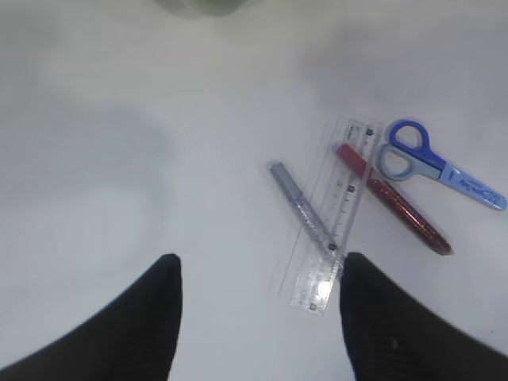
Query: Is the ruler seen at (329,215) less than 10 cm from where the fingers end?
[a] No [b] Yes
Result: a
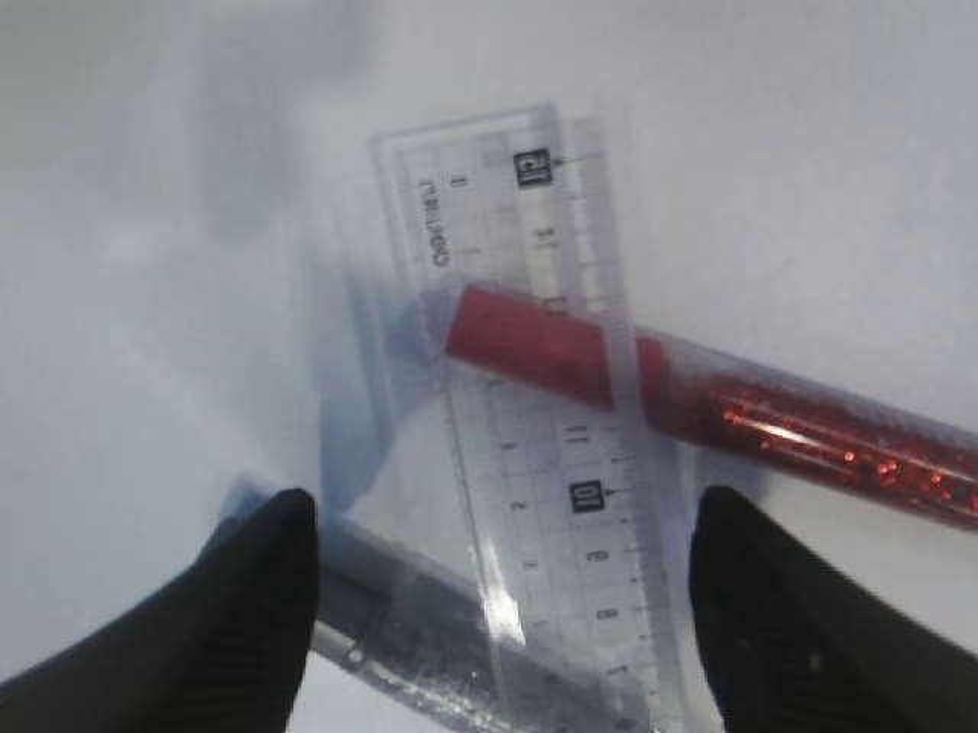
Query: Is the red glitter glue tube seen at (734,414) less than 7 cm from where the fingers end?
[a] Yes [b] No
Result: a
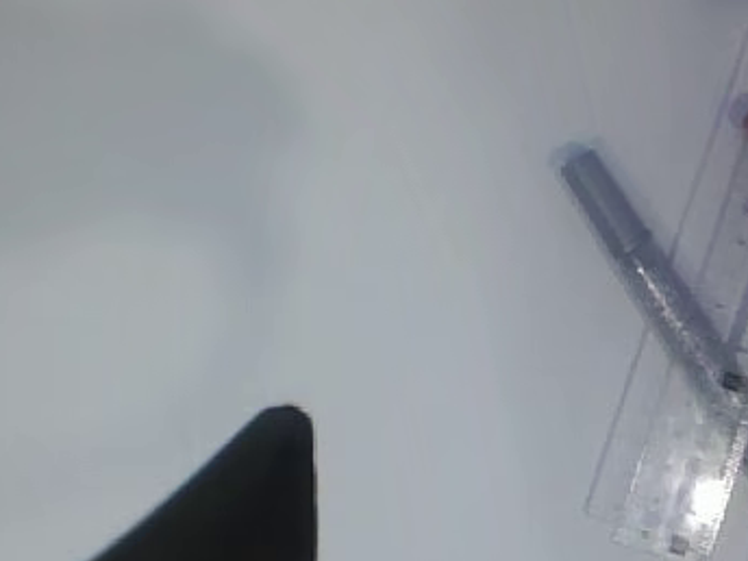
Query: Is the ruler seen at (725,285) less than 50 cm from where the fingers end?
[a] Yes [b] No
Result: a
